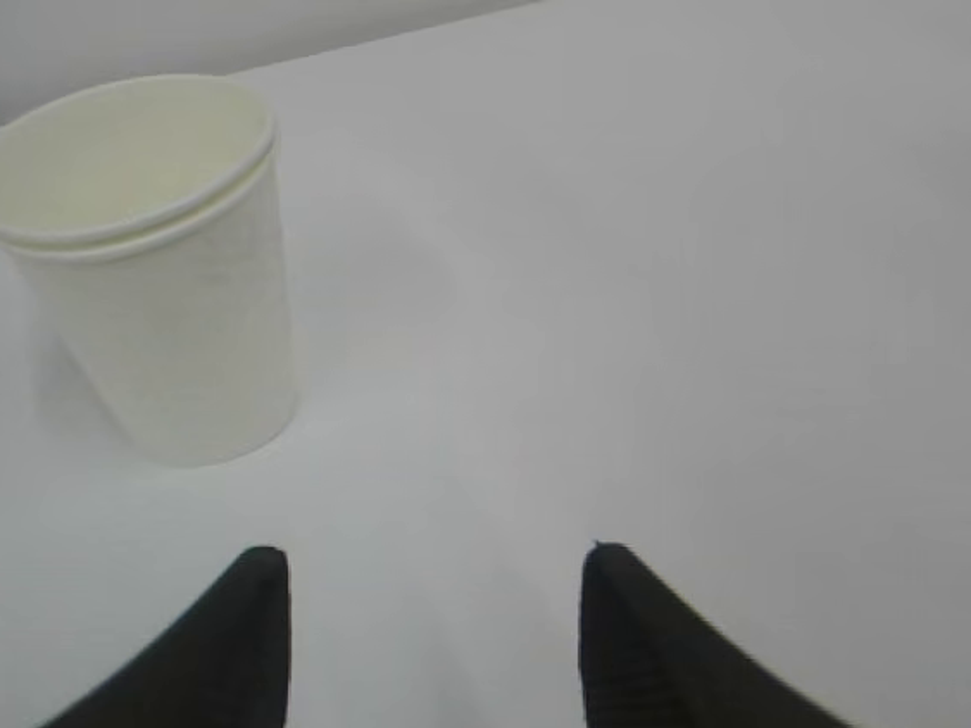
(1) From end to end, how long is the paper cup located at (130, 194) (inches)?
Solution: Approx. 3.7 in
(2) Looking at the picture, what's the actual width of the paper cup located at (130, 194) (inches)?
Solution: Approx. 2.1 in
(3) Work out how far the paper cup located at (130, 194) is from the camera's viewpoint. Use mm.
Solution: Approx. 215 mm
